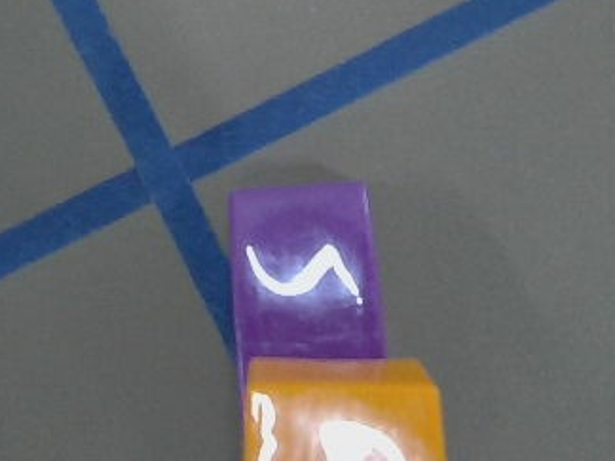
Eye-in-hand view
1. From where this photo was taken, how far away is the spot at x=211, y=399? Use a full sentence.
The spot at x=211, y=399 has a depth from the camera of 0.218m.
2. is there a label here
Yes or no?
no
